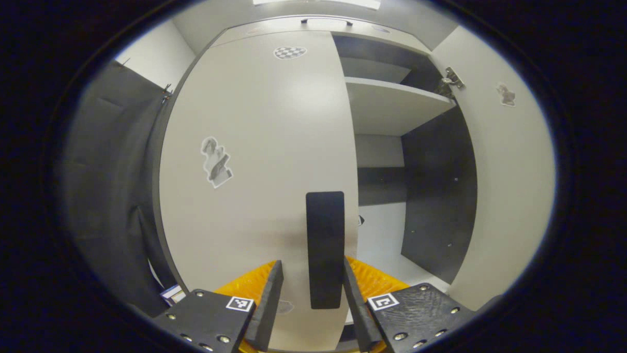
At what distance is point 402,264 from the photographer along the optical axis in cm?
39.1

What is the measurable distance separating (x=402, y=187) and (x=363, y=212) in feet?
0.494

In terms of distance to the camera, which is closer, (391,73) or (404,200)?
(391,73)

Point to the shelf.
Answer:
(392,101)

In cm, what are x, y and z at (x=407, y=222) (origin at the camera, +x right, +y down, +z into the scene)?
(29.2, 15.9, 43.6)

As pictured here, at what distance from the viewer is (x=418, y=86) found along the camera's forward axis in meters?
0.305

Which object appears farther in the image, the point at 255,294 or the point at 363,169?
the point at 363,169

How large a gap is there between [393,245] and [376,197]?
0.199 meters

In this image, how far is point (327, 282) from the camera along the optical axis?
0.415ft

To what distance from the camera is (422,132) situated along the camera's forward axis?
1.141ft

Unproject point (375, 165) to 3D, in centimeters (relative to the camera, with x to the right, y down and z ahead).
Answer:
(17.2, -3.4, 43.7)

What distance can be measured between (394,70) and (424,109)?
176 millimetres

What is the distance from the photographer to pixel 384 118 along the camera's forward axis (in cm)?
32.1

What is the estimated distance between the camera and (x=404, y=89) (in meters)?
0.195

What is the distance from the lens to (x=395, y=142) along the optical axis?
0.445m

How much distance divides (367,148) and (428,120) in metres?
0.192

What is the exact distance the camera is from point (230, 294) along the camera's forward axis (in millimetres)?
67

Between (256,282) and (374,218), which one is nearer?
(256,282)
